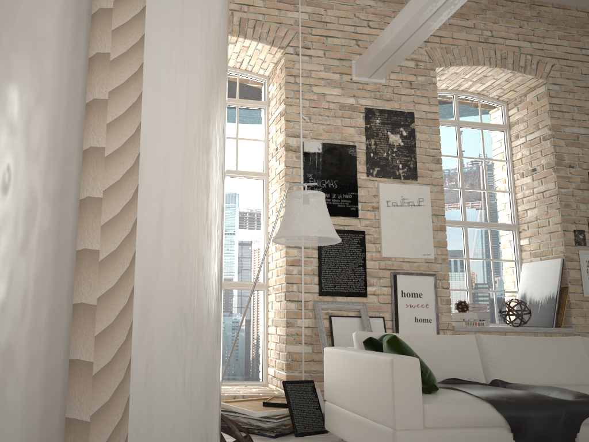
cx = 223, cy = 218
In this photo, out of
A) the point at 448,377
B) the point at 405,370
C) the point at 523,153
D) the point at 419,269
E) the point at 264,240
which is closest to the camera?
the point at 405,370

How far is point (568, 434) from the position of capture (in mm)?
2986

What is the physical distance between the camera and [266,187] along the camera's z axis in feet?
19.4

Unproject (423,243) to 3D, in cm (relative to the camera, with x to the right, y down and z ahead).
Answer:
(209, 27, 537)

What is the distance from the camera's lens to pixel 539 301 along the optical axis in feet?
19.0

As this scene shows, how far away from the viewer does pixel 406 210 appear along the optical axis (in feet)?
17.7

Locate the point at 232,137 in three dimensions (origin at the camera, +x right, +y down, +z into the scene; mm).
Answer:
(103, -945, 5976)

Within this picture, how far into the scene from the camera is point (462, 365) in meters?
3.77

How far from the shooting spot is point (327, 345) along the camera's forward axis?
15.8 feet

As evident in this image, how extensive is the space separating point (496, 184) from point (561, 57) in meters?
1.66

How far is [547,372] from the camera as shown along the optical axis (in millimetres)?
3850

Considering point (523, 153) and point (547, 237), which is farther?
point (523, 153)

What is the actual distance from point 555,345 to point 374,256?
1746 mm

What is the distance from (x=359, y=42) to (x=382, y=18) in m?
0.46

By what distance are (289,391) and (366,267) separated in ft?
5.68

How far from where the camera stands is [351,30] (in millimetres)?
5730

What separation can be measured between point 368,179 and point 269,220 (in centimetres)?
116

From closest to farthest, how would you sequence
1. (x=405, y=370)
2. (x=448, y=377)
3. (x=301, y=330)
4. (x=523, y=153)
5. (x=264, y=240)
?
(x=405, y=370) → (x=448, y=377) → (x=301, y=330) → (x=264, y=240) → (x=523, y=153)

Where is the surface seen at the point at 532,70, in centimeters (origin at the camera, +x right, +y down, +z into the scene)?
(366, -175, 608)

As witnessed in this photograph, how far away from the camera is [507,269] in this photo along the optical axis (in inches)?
248

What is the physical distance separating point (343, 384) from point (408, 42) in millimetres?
3277

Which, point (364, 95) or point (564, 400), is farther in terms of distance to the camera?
point (364, 95)

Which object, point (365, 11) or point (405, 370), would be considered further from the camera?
point (365, 11)
